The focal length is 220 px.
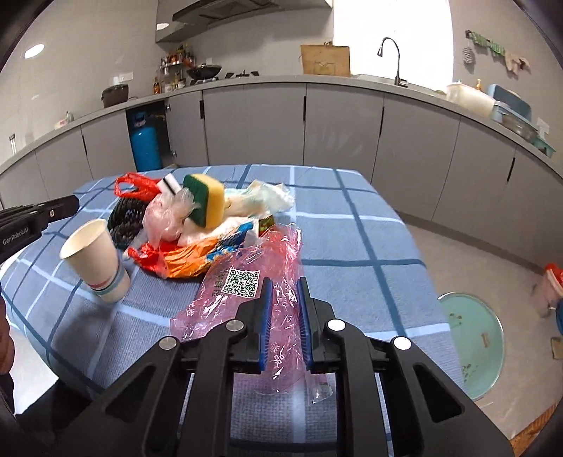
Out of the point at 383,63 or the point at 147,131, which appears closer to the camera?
the point at 383,63

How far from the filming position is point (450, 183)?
902 millimetres

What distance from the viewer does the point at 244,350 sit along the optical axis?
6.7cm

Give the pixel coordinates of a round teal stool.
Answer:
(475, 338)

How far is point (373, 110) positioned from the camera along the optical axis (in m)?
0.916

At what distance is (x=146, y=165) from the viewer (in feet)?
5.236

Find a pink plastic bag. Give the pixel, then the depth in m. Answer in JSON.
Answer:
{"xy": [243, 292], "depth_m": 0.135}

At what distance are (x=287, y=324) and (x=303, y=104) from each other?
1.223m

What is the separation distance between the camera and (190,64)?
4.055 feet

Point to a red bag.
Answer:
(554, 288)

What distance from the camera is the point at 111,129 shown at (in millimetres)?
1090

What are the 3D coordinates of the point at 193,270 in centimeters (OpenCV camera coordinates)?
(-9.7, 4.3, 22.1)

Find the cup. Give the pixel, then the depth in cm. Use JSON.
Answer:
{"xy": [97, 260], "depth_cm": 16.3}

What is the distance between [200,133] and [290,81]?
84.5 cm

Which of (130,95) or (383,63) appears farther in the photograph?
(130,95)

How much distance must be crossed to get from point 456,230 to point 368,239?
46.14 inches

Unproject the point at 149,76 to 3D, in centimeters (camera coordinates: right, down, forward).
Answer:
(-139.4, -161.9, 151.2)

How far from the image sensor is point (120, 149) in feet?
4.020

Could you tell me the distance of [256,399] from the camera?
0.134 m

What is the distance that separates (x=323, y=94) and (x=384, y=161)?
485 mm
